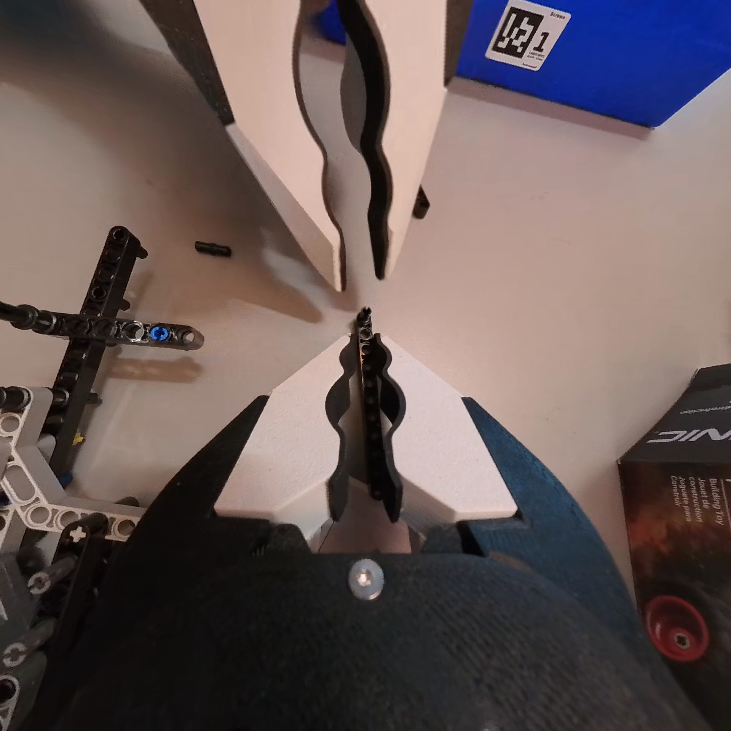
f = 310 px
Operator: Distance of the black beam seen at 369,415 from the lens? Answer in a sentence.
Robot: From the viewpoint of this photo, the black beam seen at 369,415 is 5.5 inches away.
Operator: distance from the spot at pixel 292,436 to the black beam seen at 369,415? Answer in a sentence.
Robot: Measured in 3D, the distance from the spot at pixel 292,436 to the black beam seen at 369,415 is 2.5 inches.
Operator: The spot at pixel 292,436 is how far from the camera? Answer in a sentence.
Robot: The spot at pixel 292,436 is at a depth of 3.2 inches.
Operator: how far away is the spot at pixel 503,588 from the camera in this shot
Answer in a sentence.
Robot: The z-distance from the camera to the spot at pixel 503,588 is 1.9 inches.
